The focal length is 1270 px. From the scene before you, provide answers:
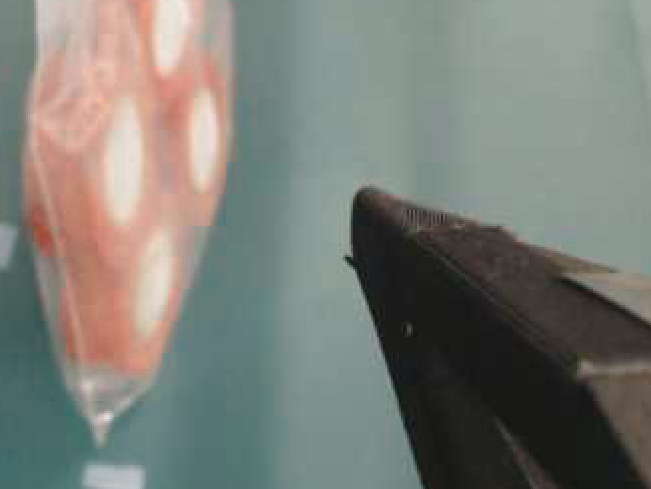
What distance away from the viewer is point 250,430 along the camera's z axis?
39.2 cm

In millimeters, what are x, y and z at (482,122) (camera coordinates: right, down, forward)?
(59, -46, 490)

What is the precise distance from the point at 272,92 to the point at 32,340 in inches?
5.52

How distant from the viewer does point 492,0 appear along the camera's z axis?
536 mm

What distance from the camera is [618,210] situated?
477 millimetres

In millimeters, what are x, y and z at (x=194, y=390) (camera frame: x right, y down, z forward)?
(-40, 45, 396)

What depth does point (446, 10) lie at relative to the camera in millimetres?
526

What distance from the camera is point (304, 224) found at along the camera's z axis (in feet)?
1.452

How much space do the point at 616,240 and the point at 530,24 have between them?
0.111 metres

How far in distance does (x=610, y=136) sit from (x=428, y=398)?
37.9 cm

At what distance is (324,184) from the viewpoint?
1.491 ft

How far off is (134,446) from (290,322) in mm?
68

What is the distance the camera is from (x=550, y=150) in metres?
0.488

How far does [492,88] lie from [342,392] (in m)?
0.156

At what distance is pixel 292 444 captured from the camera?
392 millimetres

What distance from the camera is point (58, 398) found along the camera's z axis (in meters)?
0.384

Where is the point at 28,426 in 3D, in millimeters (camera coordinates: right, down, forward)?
(-88, 54, 377)
